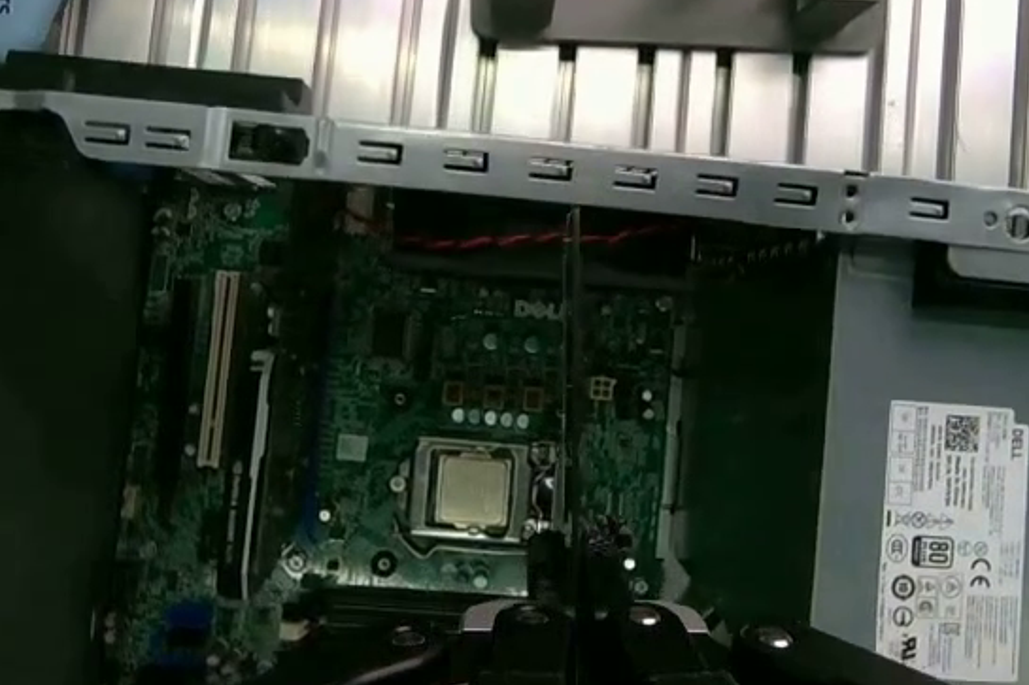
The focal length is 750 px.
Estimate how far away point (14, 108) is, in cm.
19.2
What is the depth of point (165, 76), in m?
0.221
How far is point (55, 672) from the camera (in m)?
0.289
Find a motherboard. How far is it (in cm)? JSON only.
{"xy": [350, 423], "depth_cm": 34.3}
